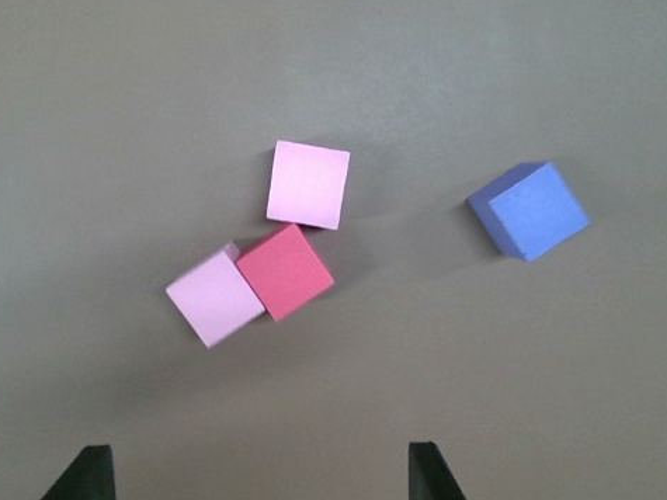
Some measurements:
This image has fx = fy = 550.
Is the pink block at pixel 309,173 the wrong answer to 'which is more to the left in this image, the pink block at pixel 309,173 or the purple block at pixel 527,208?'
no

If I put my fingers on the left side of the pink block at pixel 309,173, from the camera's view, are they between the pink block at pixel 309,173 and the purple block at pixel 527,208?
no

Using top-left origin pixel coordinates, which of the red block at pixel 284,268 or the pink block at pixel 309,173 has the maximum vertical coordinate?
the red block

